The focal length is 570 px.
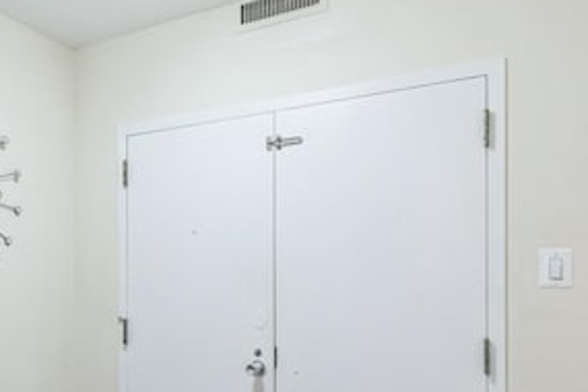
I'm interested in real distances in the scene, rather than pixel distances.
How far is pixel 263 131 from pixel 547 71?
0.99 meters

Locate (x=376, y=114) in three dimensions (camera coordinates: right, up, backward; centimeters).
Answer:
(28, 28, -234)

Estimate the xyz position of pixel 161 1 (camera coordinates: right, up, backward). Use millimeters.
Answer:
(-597, 839, -2585)

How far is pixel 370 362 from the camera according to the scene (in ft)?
7.23

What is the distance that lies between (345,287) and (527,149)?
2.44ft

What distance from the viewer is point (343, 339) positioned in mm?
2254

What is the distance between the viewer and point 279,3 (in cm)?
255

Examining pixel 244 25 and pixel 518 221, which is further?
pixel 244 25

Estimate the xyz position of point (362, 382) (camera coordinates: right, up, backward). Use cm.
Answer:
(25, -72, -220)

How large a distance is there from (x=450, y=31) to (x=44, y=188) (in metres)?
1.86

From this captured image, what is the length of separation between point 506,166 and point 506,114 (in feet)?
0.57

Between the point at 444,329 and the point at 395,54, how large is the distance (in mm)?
1021

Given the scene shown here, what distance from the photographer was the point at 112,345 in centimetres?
267

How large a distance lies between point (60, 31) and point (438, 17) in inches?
67.0

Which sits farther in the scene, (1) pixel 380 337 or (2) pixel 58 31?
(2) pixel 58 31

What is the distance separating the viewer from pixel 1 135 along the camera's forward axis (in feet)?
8.01

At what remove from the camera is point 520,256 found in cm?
211

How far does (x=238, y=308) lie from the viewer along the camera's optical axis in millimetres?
2428

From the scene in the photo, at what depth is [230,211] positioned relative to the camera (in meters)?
2.51

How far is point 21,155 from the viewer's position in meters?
2.55
